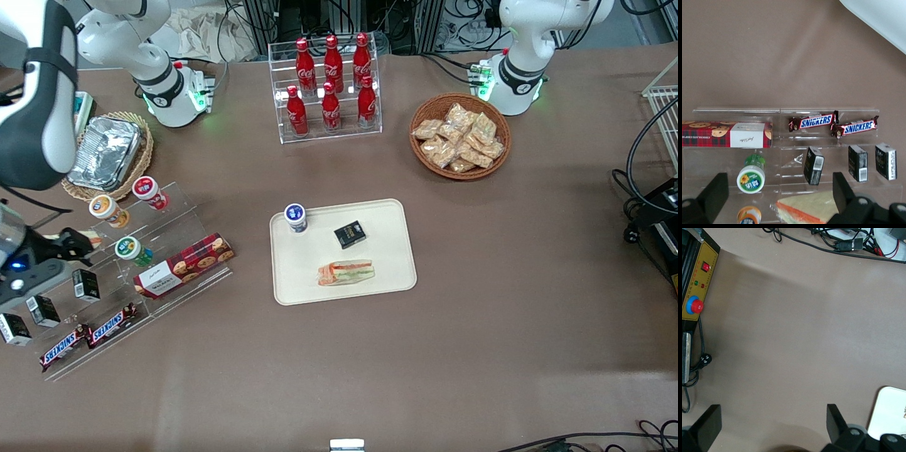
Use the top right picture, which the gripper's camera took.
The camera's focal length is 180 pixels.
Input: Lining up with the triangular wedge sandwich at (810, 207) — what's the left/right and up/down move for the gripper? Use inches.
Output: Right by 1.6 inches; down by 6.2 inches.
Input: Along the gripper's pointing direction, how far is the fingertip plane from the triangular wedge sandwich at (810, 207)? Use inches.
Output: 7.0 inches.
